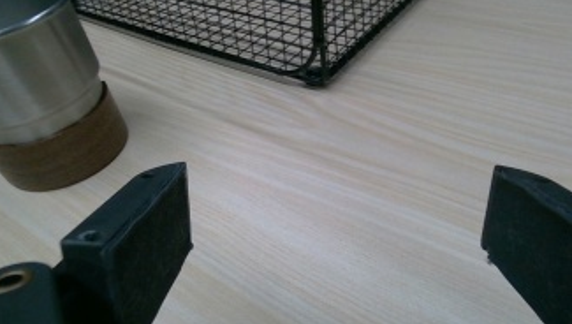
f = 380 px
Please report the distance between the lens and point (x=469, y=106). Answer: The camera is separated from point (x=469, y=106) by 224 millimeters.
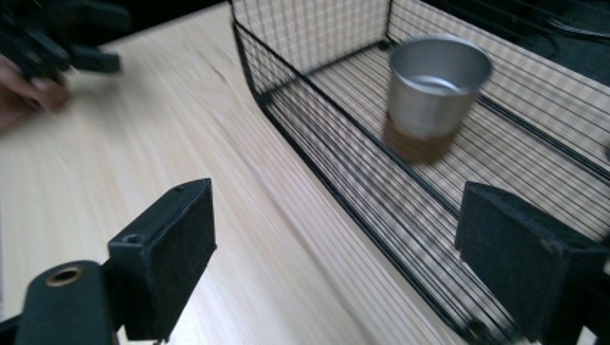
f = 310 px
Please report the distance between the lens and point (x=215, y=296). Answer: The camera is separated from point (x=215, y=296) by 236 millimeters.
